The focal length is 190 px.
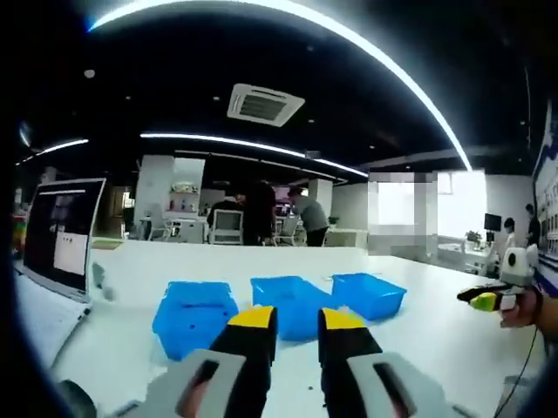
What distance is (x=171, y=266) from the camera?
50.2 centimetres

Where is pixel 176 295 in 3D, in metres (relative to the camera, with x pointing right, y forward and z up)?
(-0.223, 0.287, -0.135)

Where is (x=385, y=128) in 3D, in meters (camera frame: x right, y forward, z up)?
(1.630, 2.554, 1.690)

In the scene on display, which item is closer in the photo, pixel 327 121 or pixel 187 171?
pixel 327 121

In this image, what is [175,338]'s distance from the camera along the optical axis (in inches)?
6.08

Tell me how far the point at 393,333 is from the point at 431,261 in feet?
6.642

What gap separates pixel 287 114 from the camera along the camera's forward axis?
2320 millimetres

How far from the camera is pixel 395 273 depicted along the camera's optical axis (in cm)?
68.3

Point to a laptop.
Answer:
[59,236]

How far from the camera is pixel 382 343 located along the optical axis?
233 mm

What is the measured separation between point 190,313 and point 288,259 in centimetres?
56.6

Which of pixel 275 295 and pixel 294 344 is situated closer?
pixel 294 344

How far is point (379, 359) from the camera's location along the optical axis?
0.174ft

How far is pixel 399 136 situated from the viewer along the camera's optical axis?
2.700 m

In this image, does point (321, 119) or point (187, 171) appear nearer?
point (321, 119)

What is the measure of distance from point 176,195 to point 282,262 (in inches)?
139.12

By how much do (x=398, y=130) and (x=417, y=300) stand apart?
323.1cm

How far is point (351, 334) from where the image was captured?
0.256 ft
